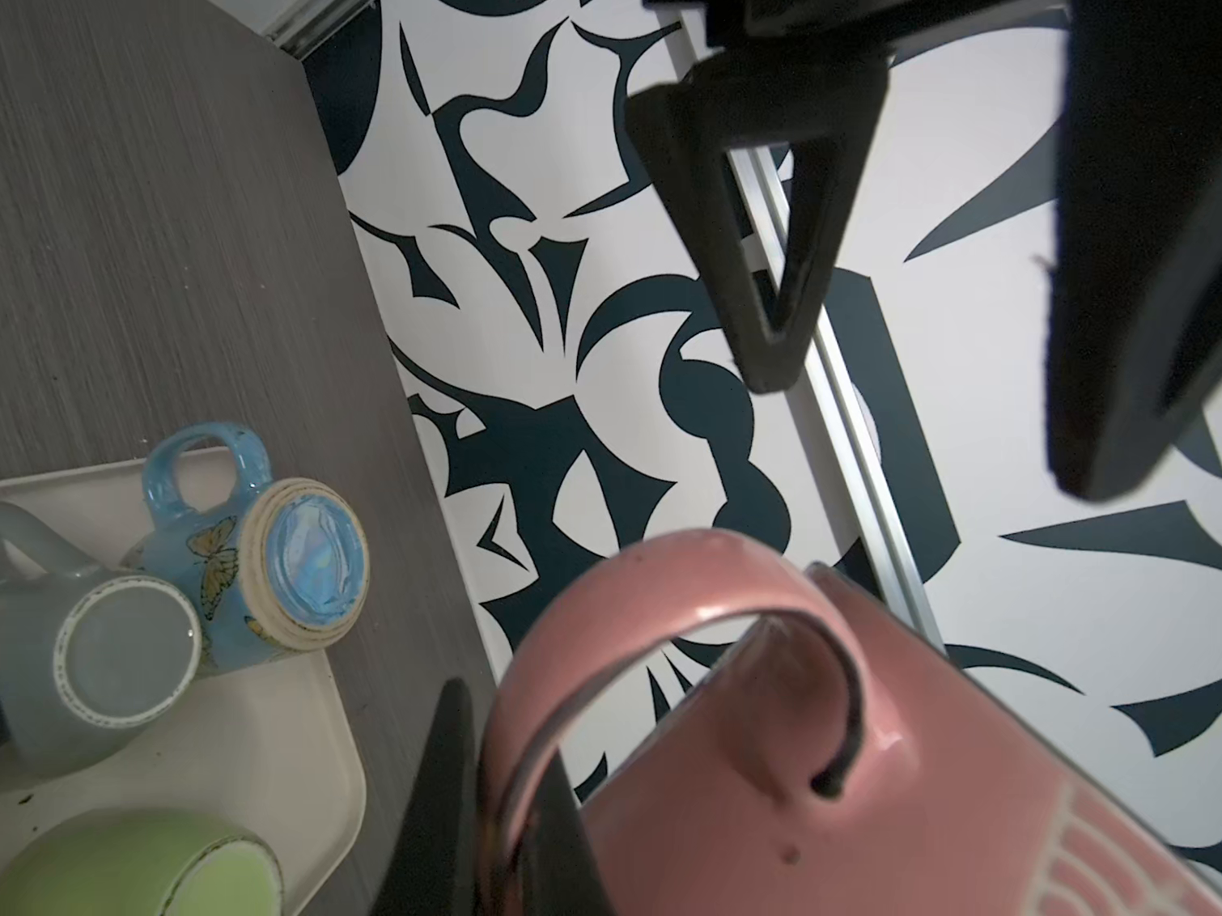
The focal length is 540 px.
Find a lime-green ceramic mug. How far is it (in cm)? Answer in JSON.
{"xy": [142, 860], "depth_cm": 20.4}
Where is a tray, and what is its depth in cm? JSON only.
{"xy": [250, 756], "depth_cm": 33.6}
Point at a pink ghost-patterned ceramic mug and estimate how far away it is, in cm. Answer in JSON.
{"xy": [941, 796], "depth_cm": 7.1}
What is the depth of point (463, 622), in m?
0.575
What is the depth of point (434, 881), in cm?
6.2
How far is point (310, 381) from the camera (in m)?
0.478
